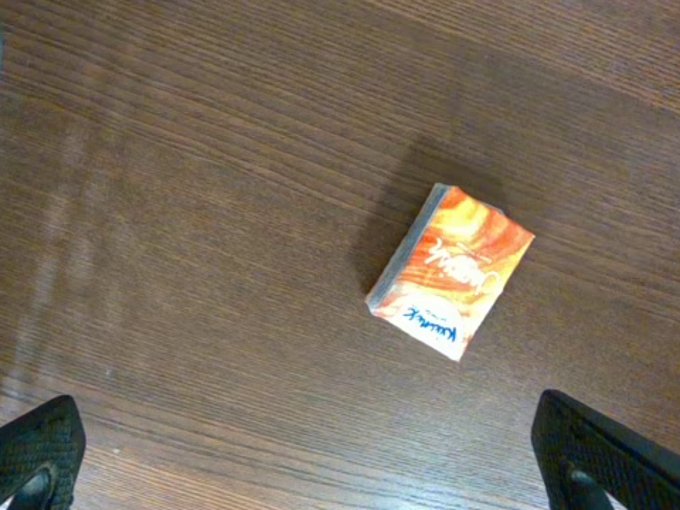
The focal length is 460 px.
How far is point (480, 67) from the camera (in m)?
0.242
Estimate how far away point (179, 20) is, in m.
0.241
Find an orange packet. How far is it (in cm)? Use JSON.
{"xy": [438, 289], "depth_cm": 22.2}
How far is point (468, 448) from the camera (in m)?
0.263
